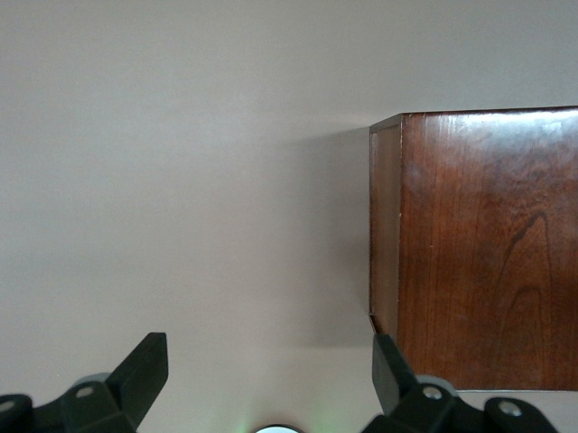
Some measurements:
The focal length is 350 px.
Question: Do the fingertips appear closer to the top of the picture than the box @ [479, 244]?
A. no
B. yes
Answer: A. no

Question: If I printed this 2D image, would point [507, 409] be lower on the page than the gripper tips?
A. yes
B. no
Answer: A. yes

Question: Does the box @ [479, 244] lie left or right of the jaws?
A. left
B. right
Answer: B. right

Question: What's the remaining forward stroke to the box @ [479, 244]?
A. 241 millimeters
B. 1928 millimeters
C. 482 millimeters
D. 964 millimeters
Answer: A. 241 millimeters

